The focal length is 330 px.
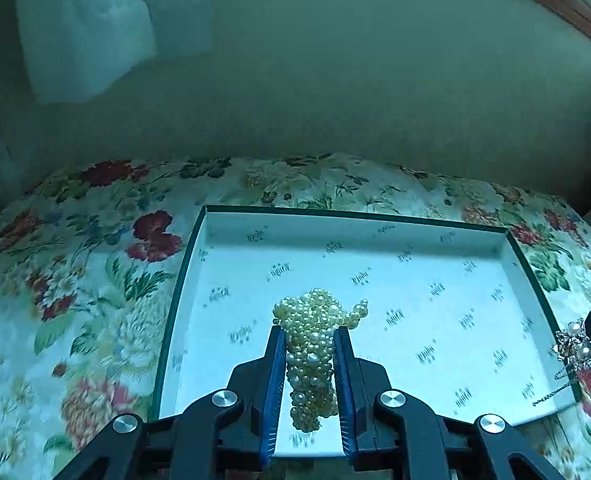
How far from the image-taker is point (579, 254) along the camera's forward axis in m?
0.356

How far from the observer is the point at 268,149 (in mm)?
507

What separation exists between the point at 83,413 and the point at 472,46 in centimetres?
65.9

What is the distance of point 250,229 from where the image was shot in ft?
1.031

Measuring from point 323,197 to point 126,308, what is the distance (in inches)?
9.72

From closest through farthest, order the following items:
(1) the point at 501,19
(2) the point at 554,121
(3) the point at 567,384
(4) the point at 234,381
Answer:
(4) the point at 234,381
(3) the point at 567,384
(1) the point at 501,19
(2) the point at 554,121

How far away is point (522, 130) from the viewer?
1.621ft

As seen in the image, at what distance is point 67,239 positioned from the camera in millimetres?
319

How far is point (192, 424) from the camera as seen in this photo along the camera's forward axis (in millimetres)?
64

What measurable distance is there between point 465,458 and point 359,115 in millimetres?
500

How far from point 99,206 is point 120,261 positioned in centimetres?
13.8

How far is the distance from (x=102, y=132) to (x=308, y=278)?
1.378 ft

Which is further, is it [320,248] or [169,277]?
[320,248]

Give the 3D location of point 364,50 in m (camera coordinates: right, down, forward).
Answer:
(0.097, -0.279, 0.412)

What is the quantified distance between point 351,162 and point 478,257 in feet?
0.713

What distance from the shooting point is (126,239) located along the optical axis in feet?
1.077

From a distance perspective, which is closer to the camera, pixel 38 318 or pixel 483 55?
pixel 38 318

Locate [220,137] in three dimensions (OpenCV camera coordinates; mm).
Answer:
(-117, -161, 482)

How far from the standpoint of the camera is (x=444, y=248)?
327 millimetres

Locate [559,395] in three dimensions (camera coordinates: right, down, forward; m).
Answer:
(0.238, 0.138, 0.194)

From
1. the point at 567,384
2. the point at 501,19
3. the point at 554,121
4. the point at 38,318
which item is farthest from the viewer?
the point at 554,121

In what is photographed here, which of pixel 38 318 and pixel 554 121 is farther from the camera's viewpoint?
pixel 554 121

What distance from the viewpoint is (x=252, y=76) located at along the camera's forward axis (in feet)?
1.412
